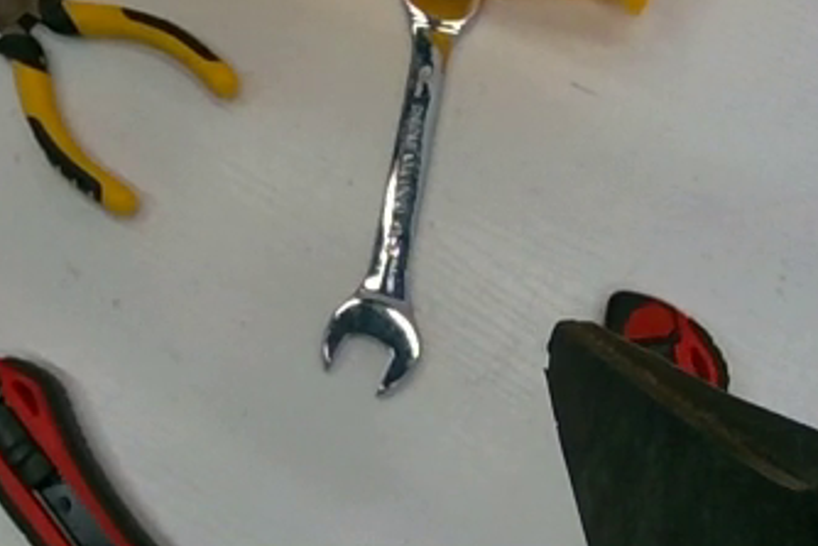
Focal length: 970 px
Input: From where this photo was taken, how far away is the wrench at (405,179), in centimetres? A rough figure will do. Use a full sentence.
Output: The scene depth at the wrench at (405,179) is 36 centimetres.
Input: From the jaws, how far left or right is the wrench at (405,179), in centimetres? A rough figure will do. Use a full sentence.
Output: The TCP must translate sideways to align with the wrench at (405,179), by 5 centimetres to the right.
